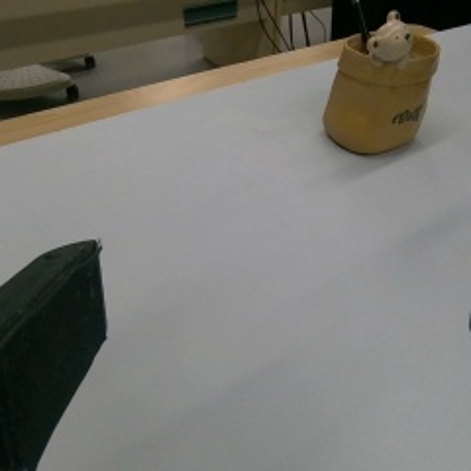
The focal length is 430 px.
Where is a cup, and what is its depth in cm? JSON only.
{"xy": [381, 101], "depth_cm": 32.1}
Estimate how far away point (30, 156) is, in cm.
35.3
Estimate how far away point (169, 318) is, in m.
0.231
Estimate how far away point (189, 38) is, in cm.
233.5
